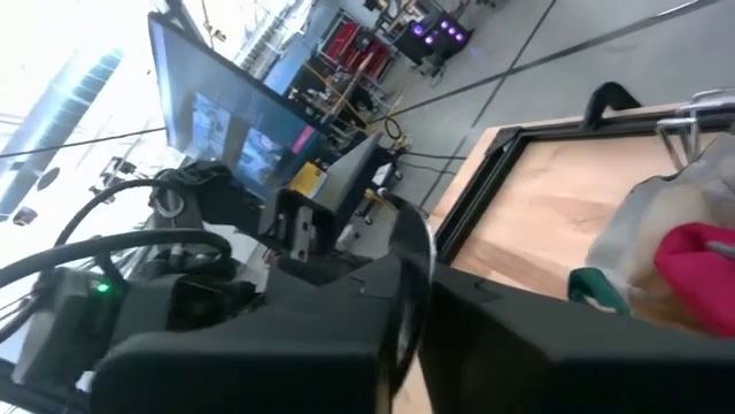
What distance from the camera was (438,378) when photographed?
0.256ft

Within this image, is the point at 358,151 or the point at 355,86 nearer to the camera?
the point at 358,151

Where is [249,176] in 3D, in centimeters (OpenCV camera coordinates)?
(-37.7, -10.4, 119.4)

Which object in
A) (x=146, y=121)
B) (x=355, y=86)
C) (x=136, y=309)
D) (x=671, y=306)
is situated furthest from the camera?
(x=355, y=86)

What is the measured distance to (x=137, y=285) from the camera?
0.198 meters

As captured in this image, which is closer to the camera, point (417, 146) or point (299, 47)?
point (417, 146)

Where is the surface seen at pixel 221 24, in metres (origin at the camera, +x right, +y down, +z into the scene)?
(-1.667, -2.092, 4.215)

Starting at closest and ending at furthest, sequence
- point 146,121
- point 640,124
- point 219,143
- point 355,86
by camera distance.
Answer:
point 640,124 < point 219,143 < point 146,121 < point 355,86

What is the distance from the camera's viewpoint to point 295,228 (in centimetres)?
25.4

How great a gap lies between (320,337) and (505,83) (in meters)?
3.362

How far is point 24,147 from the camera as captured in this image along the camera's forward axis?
2.864 m

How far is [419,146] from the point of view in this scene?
3.879 m

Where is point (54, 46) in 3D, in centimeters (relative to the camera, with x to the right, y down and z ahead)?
(-240.9, -124.7, 284.7)

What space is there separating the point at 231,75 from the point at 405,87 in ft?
17.185

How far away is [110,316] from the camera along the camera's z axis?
0.716ft

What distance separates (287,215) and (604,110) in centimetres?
46.7

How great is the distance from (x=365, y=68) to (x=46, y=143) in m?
3.800

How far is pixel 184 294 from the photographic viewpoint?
0.631 ft

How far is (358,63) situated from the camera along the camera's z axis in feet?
17.156

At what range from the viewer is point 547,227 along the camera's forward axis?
0.496 m

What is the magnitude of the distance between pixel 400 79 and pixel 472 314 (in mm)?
5857

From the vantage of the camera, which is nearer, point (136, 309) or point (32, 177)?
point (136, 309)

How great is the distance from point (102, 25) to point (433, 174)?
2.974m
